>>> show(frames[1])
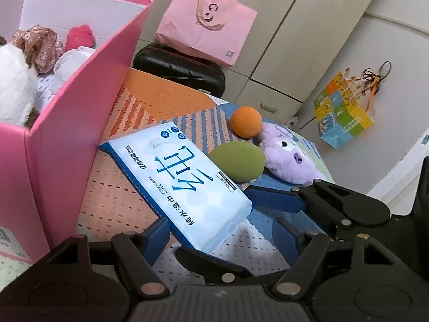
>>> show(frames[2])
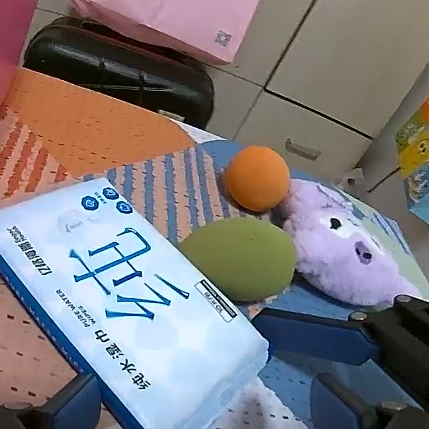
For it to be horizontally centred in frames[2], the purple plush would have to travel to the left.
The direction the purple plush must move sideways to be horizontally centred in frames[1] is left.
